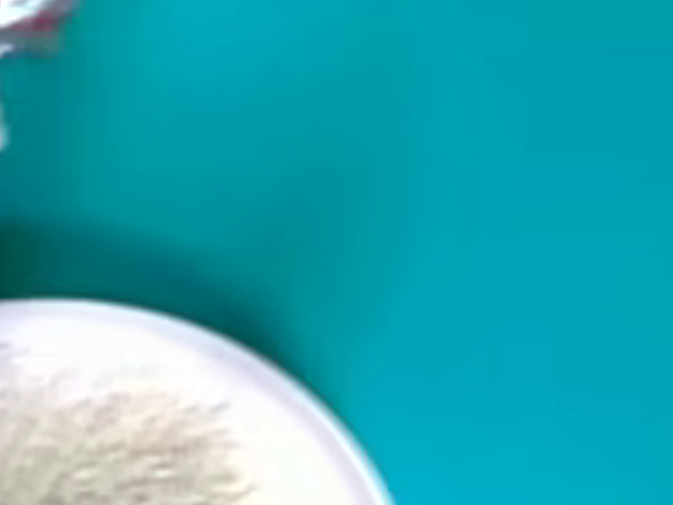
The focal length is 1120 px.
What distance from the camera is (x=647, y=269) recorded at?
316mm

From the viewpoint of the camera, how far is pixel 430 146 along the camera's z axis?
29.2 centimetres

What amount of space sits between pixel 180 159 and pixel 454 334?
8.8 cm

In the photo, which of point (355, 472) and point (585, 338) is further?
point (585, 338)

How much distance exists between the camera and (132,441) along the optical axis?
27.8 cm

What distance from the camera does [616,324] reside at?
1.037ft

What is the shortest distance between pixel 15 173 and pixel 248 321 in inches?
2.72

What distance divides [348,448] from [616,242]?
0.095m

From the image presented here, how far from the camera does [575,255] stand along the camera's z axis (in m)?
0.309

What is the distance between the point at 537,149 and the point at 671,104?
0.042 metres

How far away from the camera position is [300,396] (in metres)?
0.273

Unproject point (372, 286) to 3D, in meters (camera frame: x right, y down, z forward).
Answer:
(0.009, 0.008, 0.295)

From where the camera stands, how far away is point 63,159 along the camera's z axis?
0.267 m

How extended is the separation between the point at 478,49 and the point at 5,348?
0.459ft

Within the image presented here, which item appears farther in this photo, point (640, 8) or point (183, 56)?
point (640, 8)

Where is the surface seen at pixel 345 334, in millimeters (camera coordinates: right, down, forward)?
(2, 21, 295)

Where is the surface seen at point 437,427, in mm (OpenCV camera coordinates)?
(27, 46, 307)

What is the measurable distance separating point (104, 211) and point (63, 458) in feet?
0.198

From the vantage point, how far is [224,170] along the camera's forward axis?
278 millimetres

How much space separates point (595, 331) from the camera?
31.5 centimetres
